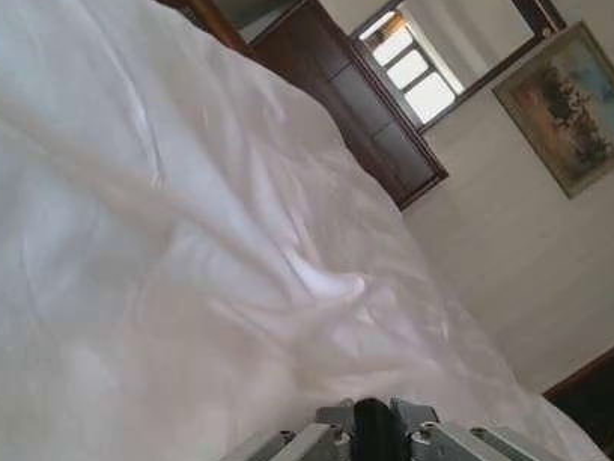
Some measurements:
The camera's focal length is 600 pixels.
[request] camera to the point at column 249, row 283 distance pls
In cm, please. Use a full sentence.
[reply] The point at column 249, row 283 sits 31.1 cm from the camera.
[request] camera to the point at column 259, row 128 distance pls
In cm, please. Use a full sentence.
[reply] The point at column 259, row 128 sits 60.4 cm from the camera.
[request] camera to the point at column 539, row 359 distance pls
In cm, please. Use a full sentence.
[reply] The point at column 539, row 359 sits 367.4 cm from the camera.
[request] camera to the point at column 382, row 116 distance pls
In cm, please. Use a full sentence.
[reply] The point at column 382, row 116 sits 311.3 cm from the camera.
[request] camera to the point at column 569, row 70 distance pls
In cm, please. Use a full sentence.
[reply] The point at column 569, row 70 sits 338.9 cm from the camera.
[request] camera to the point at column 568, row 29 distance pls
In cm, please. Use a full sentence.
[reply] The point at column 568, row 29 sits 336.1 cm from the camera.
